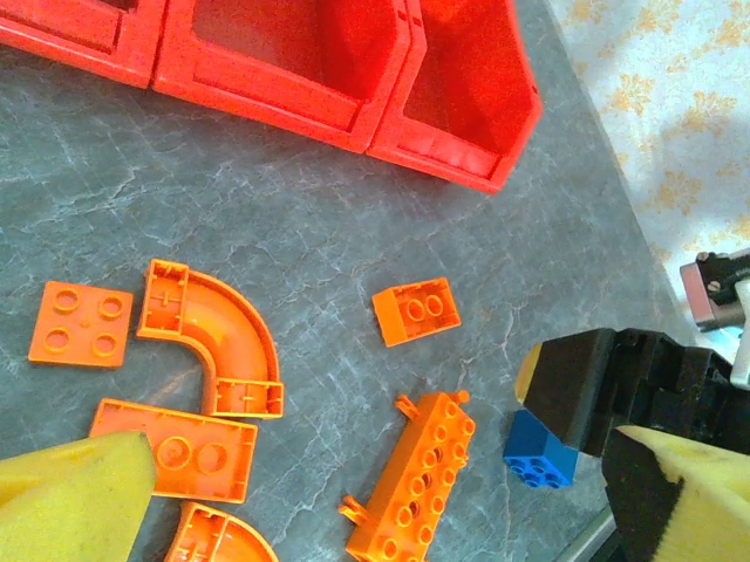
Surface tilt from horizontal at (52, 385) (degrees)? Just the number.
0
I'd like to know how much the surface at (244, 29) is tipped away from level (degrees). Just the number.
1
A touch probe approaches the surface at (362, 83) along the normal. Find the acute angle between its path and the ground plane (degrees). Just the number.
2
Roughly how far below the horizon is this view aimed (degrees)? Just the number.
49
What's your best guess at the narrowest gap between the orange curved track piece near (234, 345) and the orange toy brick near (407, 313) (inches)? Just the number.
2.8
